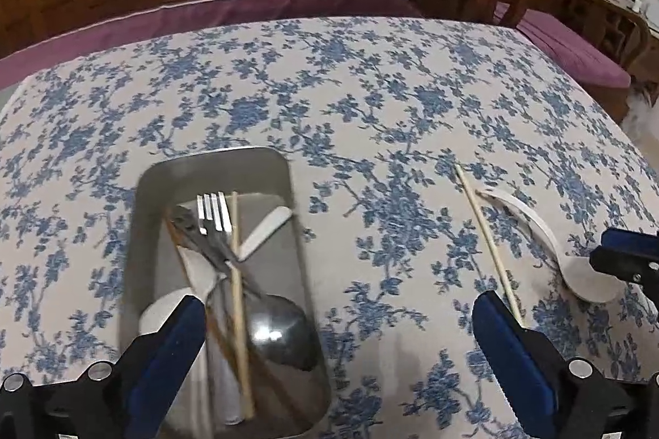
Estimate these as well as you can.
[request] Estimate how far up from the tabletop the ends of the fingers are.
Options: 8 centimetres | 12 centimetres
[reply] 12 centimetres
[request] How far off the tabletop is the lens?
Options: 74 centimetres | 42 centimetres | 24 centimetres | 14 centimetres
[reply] 24 centimetres
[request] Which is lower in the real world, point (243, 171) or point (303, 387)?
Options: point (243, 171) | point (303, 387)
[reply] point (303, 387)
